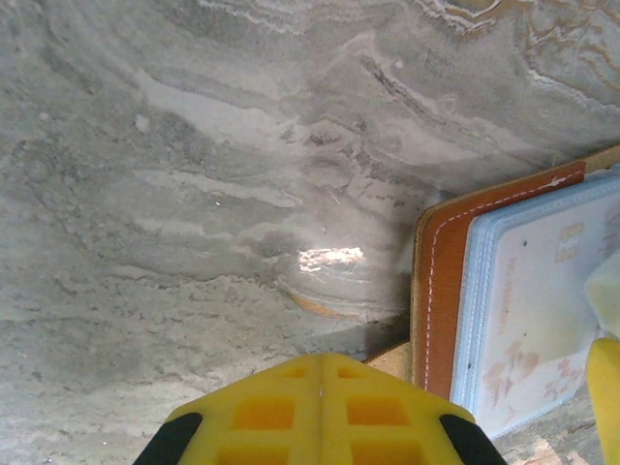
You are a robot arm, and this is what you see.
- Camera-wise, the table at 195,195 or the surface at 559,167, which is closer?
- the table at 195,195
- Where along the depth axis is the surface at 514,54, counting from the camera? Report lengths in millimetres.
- 90 mm
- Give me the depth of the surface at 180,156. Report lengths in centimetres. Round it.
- 7 cm
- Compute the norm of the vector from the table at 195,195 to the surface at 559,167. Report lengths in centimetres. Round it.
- 10 cm
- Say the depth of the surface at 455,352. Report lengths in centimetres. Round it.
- 11 cm
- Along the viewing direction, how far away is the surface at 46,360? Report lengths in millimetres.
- 80 mm
